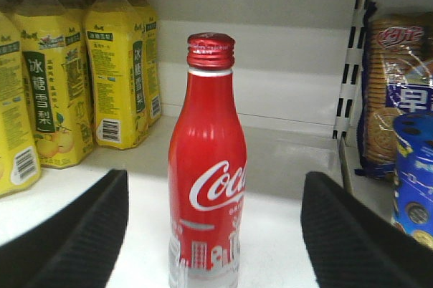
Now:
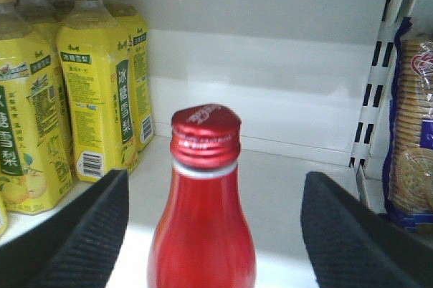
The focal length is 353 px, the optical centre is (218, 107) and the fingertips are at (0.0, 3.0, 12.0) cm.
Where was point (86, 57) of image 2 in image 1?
[109, 35]
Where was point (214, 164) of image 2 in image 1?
[217, 64]
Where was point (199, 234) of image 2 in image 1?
[206, 117]
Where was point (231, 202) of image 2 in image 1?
[229, 98]
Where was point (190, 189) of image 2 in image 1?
[200, 85]
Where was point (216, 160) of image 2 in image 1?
[218, 62]
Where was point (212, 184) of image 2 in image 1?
[215, 81]
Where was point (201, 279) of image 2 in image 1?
[207, 150]
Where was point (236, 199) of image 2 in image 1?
[232, 97]
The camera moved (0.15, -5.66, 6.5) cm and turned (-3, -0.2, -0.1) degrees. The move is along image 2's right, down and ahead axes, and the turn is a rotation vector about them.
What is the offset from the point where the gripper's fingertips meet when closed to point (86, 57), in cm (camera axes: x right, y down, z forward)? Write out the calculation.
Same point in image 1: (109, 35)
Lens distortion: small
Without the rotation = (109, 35) rotated by (3, 0.2, 0.1) degrees = (109, 15)
Shift in y = 15 - 57 = -42 px
Pixels from centre = 15 - 107 = -92 px
Depth = (focal length × move down - pixels from centre × move ahead) / shift = (353 × (-5.66) - (-92) × 6.5) / (-42) = (-1997.98 - (-598)) / (-42) = -1399.98 / (-42) = 33.3 cm
Right of the camera = (x - centre x) × depth / focal length = (86 - 218) × 33.3 / 353 = -12.5 cm
Down from the camera = (y - centre y) × depth / focal length = (57 - 107) × 33.3 / 353 = -4.7 cm
From the fingertips = (right, down, depth) - fingertips = (-12.5, -4.7, 33.3) - (0.0, 3.0, 12.0) = (-12.5, -7.7, 21.3) cm
Is that point where the fingertips would close? no
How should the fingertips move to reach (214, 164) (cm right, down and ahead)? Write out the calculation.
Same point in image 1: (217, 64)
Lens distortion: small
Without the rotation = (217, 64) rotated by (3, 0.2, 0.1) degrees = (218, 45)
Shift in y = 45 - 164 = -119 px
Pixels from centre = 45 - 107 = -62 px
Depth = (focal length × move down - pixels from centre × move ahead) / shift = (353 × (-5.66) - (-62) × 6.5) / (-119) = (-1997.98 - (-403)) / (-119) = -1594.98 / (-119) = 13.4 cm
Right of the camera = (x - centre x) × depth / focal length = (214 - 218) × 13.4 / 353 = -0.2 cm
Down from the camera = (y - centre y) × depth / focal length = (164 - 107) × 13.4 / 353 = 2.2 cm
From the fingertips = (right, down, depth) - fingertips = (-0.2, 2.2, 13.4) - (0.0, 3.0, 12.0) = (-0.2, -0.8, 1.4) cm
Is that point where the fingertips would close? no
